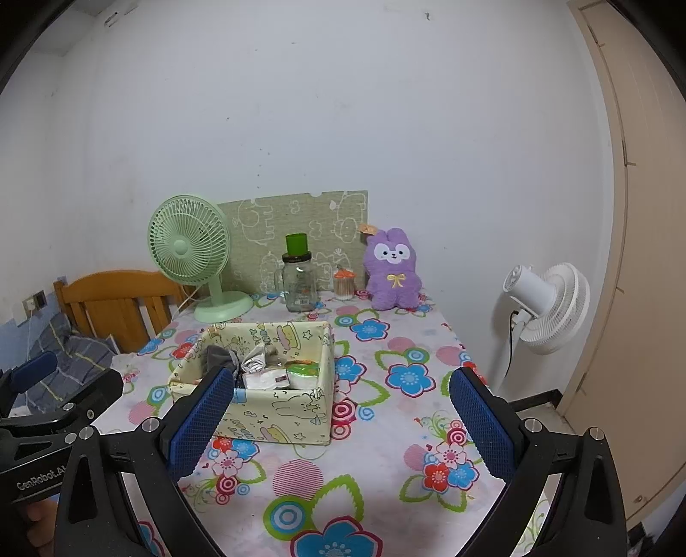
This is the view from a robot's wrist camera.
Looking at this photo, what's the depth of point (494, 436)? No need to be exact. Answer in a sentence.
The depth of point (494, 436) is 7 cm.
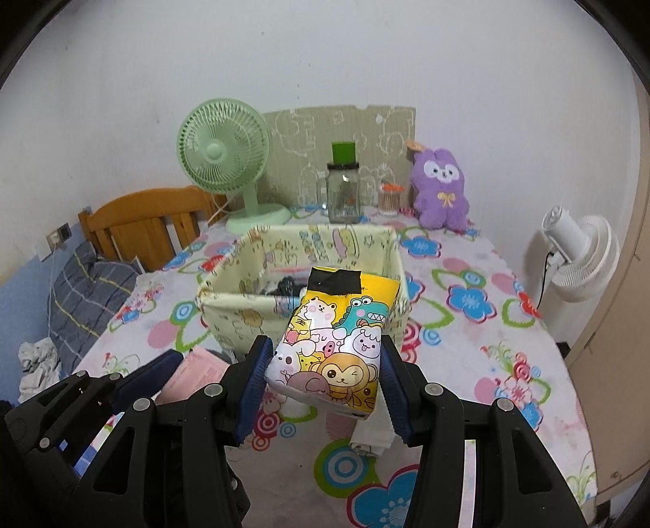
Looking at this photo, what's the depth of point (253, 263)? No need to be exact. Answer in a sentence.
The depth of point (253, 263) is 32 cm.
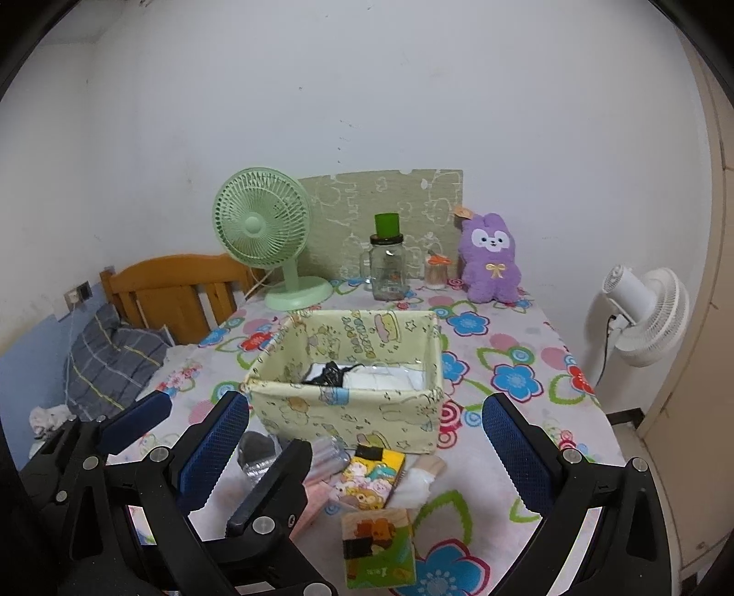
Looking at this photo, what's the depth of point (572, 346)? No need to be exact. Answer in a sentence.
The depth of point (572, 346) is 73 cm.
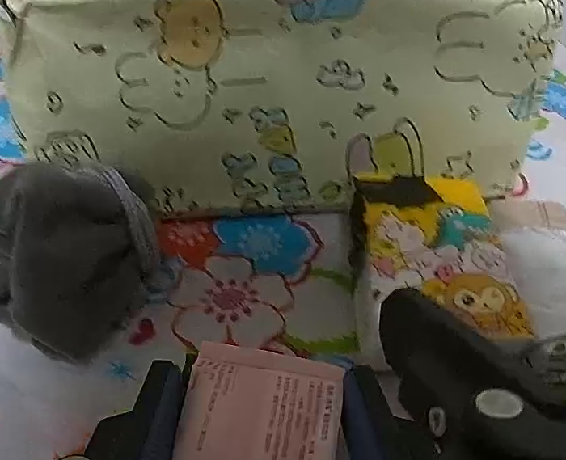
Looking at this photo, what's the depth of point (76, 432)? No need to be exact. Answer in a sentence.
The depth of point (76, 432) is 12 cm.
